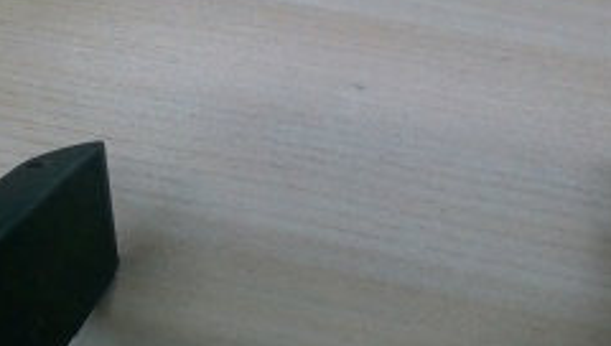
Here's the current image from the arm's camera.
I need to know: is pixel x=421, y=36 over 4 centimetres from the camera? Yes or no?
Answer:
Yes.
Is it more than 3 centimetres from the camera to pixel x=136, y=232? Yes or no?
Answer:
Yes.
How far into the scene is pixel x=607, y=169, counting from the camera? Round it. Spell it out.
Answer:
Seven centimetres.
